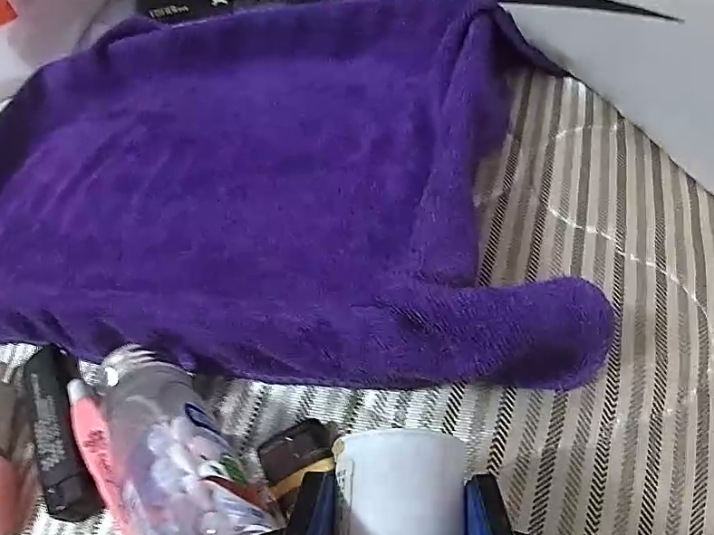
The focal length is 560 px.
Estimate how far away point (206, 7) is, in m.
0.362
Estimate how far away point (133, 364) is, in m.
0.166
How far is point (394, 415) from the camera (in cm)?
17.5
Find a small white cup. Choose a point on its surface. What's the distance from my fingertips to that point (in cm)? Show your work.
Where the fingertips would meet: pixel (403, 502), depth ~ 12.9 cm
Small white cup: pixel (402, 503), depth ~ 10.0 cm
Forward = object depth - fingertip depth = 10.0 - 12.9 = -2.9 cm
Right of the fingertips ~ 0.0 cm
Down from the fingertips ~ -0.8 cm
Straight-line distance = sqrt(forward**2 + right**2 + down**2) = sqrt((-2.9)**2 + 0.0**2 + (-0.8)**2) = 3.0 cm
